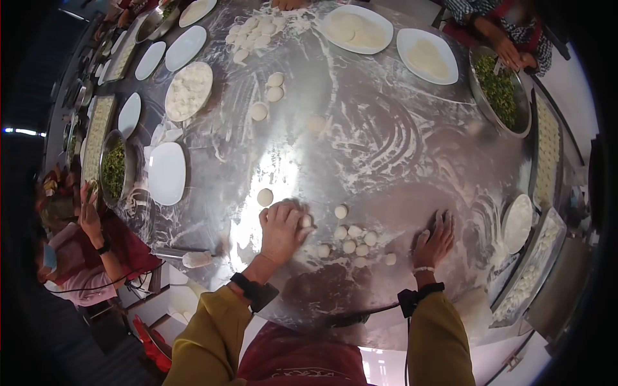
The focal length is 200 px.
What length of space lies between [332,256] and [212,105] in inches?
19.36

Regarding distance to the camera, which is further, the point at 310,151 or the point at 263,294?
the point at 310,151

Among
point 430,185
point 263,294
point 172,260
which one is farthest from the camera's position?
point 172,260

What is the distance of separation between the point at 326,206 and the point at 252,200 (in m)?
0.171

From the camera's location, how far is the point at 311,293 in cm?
44.3

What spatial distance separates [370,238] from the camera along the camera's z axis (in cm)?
40.3

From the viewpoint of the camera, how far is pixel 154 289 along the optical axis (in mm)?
794

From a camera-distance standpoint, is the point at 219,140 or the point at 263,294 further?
the point at 219,140

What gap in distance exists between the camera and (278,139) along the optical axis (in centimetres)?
44.0

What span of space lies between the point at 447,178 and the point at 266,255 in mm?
448

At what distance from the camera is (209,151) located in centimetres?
46.6

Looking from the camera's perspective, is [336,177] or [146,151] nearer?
[336,177]

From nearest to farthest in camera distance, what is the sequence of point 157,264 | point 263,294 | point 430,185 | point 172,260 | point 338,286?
point 263,294
point 430,185
point 338,286
point 172,260
point 157,264

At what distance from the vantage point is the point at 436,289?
0.299 m

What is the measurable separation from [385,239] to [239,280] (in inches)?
12.75

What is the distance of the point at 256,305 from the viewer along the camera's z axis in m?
0.346

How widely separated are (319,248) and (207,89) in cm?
46.6

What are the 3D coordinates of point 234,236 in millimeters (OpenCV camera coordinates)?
(-173, 130, 462)

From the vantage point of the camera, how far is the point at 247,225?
17.99 inches

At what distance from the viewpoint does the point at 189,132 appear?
0.476 metres

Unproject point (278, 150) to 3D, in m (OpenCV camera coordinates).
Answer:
(-0.057, -0.078, 0.440)

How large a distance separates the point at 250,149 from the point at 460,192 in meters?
0.532

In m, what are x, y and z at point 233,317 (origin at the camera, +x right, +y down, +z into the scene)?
(-0.120, 0.226, 0.265)
